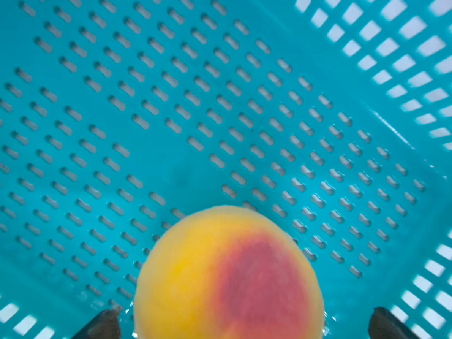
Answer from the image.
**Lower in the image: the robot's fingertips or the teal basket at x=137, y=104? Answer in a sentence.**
The robot's fingertips are lower in the image.

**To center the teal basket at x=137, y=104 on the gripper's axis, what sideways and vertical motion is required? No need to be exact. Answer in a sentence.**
Slide 5 cm to the left and 6 cm up.

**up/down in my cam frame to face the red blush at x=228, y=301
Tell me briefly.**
In the picture, up.

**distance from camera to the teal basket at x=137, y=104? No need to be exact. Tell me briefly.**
Maybe 14 cm.

